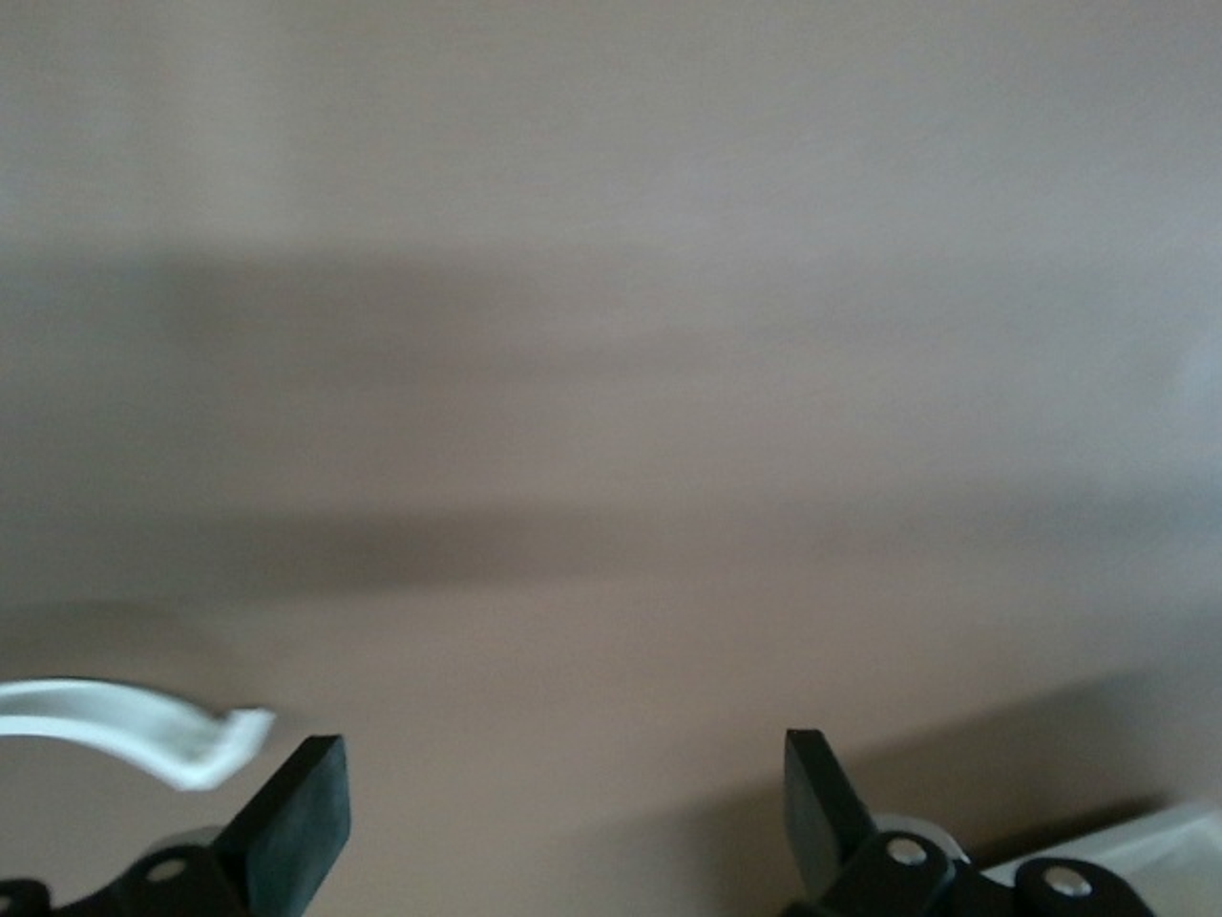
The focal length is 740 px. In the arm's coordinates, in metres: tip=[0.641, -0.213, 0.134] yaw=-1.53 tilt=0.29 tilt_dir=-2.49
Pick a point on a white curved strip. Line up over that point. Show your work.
White curved strip: at (134, 717)
Going straight down, the gripper lands at: (531, 514)
Error right in the image ~ -0.156 m
Error up in the image ~ -0.064 m
Image right, in the arm's axes = (cos(yaw), sin(yaw)) = (cos(-1.53), sin(-1.53)) = (0.041, -0.999)
Image up, in the arm's axes = (-sin(yaw), cos(yaw)) = (0.999, 0.041)
Move = error right * image right + error up * image up = -0.156 * (0.041, -0.999) + (-0.064) * (0.999, 0.041) = (-0.070, 0.153) m
Target = tip + move = (0.641, -0.213) + (-0.070, 0.153) = (0.571, -0.060) m
Length of the move = sqrt((-0.070)**2 + 0.153**2) = 0.168 m
Lined up before the move (within 0.02 m)? 0.168 >= 0.02, so no
